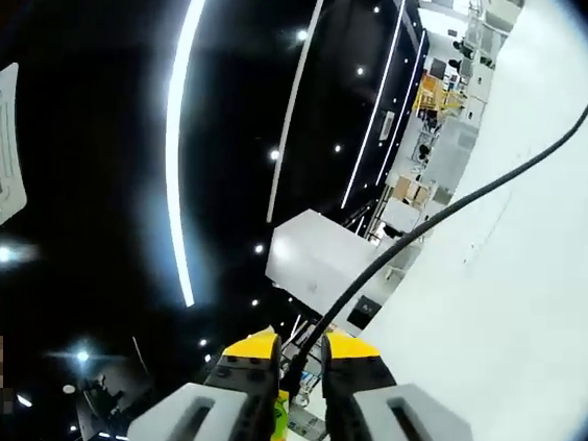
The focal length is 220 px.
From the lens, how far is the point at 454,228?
1.754ft

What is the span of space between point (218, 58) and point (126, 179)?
4.949ft

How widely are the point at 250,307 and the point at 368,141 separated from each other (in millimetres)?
4487

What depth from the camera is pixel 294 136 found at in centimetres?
321.2

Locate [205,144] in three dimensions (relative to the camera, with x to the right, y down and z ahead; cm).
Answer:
(-98.3, -85.3, 221.9)

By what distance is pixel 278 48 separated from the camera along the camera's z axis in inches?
84.35

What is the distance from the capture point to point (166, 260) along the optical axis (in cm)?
238.0

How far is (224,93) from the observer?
6.679ft

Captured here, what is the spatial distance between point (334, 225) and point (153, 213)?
9.051 feet

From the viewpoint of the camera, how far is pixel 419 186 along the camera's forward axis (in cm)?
269.2

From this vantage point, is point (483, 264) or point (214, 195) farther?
point (214, 195)

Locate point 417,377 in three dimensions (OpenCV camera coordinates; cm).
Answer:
(19.8, 25.2, 24.5)

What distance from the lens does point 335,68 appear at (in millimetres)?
3058

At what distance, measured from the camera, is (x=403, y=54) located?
400.9 cm

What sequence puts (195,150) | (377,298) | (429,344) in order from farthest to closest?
(377,298) → (195,150) → (429,344)

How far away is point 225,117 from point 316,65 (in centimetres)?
169.7

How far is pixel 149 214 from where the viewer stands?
1999mm

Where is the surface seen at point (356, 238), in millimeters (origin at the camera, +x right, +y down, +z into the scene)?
(1014, 289, 3502)

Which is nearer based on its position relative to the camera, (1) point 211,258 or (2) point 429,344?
(2) point 429,344

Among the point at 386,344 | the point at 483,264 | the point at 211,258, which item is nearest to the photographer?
the point at 483,264

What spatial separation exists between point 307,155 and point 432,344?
3667mm

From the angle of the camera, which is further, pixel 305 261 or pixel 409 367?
pixel 305 261

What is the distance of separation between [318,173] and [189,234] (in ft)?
8.728
